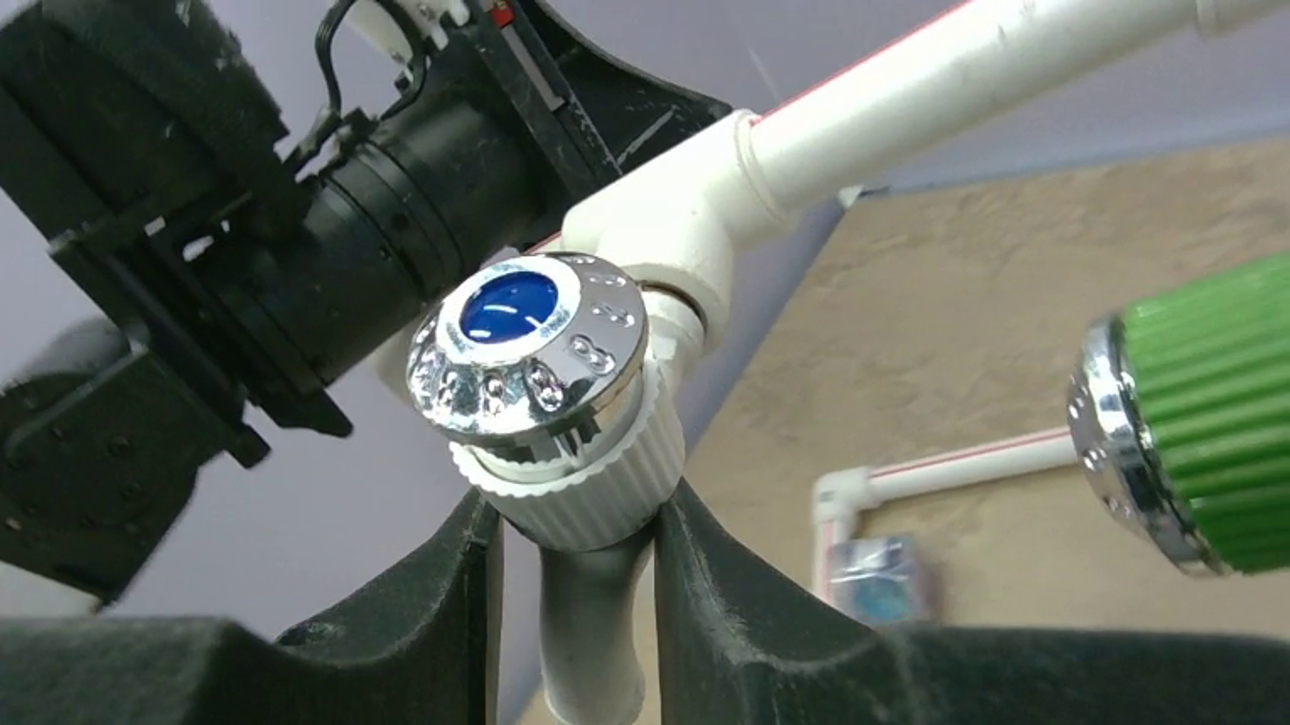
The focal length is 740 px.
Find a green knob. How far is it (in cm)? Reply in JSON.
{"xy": [1177, 403], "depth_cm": 8.5}
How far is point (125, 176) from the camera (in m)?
0.19
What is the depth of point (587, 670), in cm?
13.1
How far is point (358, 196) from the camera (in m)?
0.22
